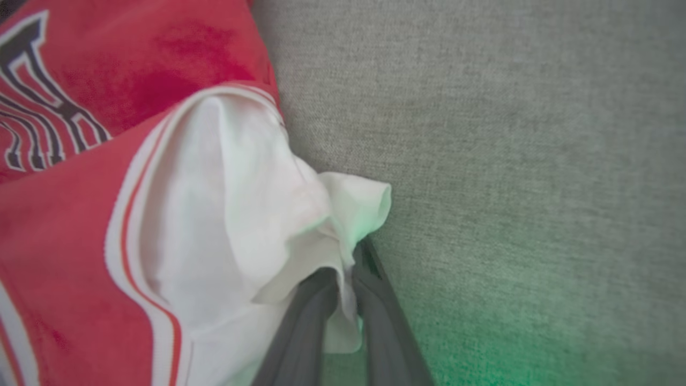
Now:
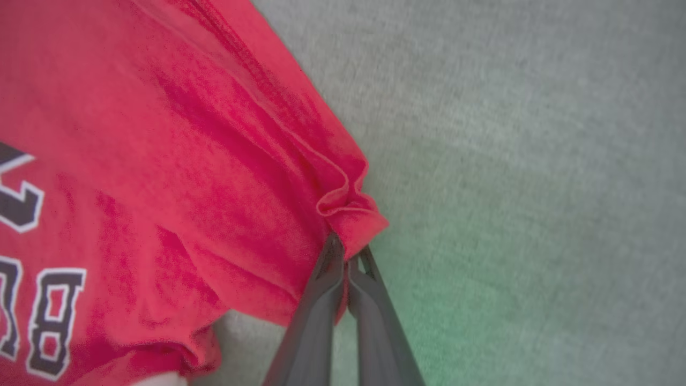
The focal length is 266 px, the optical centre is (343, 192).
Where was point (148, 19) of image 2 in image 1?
out of view
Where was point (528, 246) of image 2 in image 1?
out of view
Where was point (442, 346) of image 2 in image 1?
out of view
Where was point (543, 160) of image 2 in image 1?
out of view
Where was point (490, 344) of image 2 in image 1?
out of view
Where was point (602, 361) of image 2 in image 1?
out of view
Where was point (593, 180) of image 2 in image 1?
out of view
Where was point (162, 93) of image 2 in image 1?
out of view
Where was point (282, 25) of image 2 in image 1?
out of view
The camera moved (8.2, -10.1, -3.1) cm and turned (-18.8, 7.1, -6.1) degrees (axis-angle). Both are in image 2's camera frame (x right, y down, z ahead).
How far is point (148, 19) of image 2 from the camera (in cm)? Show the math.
Same point in image 1: out of view, so can't triangulate
Depth ~ 10.8 cm
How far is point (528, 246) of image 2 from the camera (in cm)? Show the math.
Same point in image 1: out of view, so can't triangulate
Depth ~ 10.7 cm
